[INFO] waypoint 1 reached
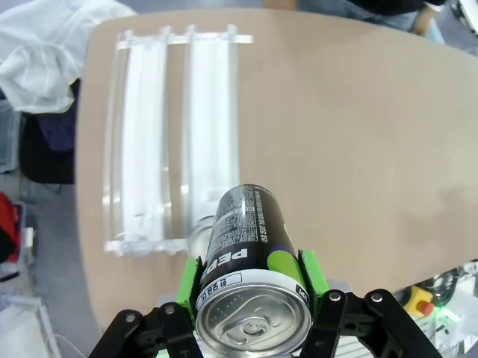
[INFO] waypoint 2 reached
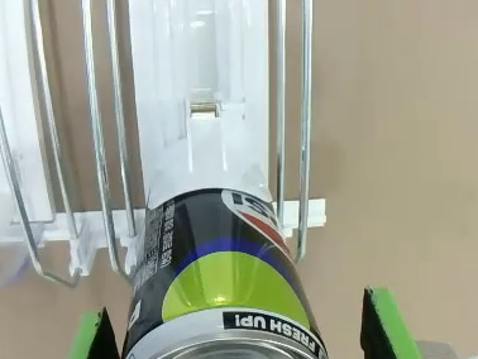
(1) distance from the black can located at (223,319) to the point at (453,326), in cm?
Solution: 28.2 cm.
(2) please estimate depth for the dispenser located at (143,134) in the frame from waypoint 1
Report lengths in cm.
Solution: 42.6 cm.
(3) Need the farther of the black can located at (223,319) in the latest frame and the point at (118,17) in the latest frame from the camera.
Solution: The point at (118,17) in the latest frame.
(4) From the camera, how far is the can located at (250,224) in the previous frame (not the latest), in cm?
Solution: 14.7 cm.
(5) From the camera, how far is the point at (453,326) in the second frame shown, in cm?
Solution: 31.0 cm.
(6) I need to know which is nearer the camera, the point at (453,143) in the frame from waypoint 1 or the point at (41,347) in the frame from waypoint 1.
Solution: The point at (453,143) in the frame from waypoint 1.
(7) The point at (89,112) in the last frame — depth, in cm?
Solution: 21.8 cm.
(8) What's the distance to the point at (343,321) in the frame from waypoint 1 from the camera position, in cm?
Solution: 9.4 cm.
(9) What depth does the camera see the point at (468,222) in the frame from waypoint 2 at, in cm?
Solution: 27.4 cm.
